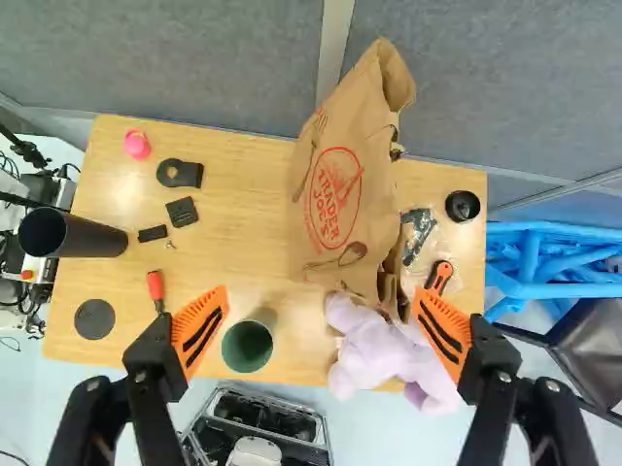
Suppose another picture is butted against this photo's left edge. Is the black disc nearer that shared border than the opposite edge?
Yes.
Which way does the black disc travel if it's shoved inward, toward the photo's middle, left or right?
Right.
Placing a thin print of this photo face down on a lightbox and looking down through the paper, which side would the tall black cup appear on: right or left?
Right.
